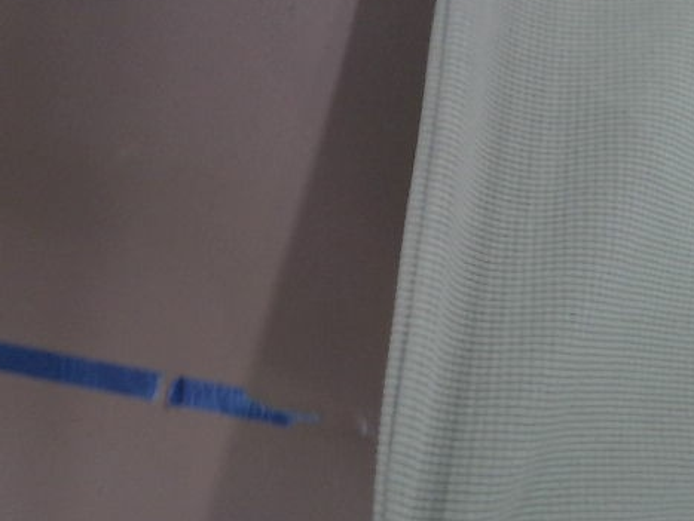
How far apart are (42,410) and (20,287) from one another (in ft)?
0.14

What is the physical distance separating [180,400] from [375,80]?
0.413ft

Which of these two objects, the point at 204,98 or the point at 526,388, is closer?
the point at 526,388

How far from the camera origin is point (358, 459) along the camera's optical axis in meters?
0.24

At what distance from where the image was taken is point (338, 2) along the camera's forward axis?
9.09 inches

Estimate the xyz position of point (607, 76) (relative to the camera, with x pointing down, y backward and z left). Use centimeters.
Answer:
(-5.9, -22.0, -8.3)

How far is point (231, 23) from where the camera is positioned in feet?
0.75

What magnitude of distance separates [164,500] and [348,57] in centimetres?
16.2

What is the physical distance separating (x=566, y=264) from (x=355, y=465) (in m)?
0.10

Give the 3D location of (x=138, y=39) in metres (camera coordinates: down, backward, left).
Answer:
(-0.074, -0.228, 0.070)

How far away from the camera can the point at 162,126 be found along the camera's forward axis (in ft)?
0.75

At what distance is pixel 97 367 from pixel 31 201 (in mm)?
60

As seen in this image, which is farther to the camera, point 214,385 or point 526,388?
point 214,385

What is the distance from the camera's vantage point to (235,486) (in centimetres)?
23.4

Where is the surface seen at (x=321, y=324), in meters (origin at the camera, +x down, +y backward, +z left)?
(0.022, -0.233, 0.009)

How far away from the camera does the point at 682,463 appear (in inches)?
8.82

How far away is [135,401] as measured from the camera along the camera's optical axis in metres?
0.23

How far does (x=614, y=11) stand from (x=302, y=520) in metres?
0.20

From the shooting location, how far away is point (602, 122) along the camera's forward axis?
215 millimetres

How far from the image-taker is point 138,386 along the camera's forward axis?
23.1cm

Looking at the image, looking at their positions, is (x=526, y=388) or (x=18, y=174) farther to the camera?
(x=18, y=174)
